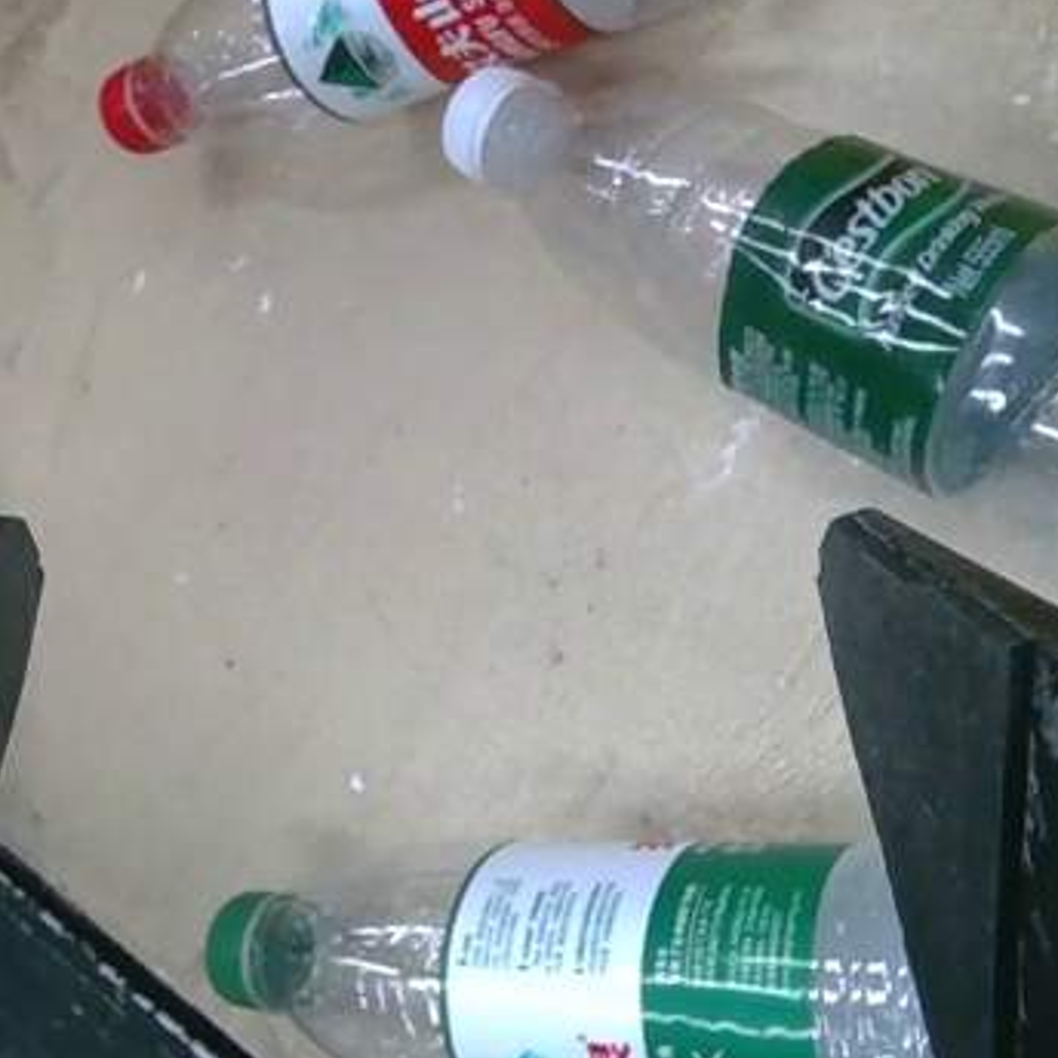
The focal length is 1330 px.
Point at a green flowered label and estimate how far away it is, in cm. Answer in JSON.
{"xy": [881, 244], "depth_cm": 26.6}
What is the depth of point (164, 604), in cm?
47.6
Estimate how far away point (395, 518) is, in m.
0.415
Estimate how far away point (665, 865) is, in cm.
29.1
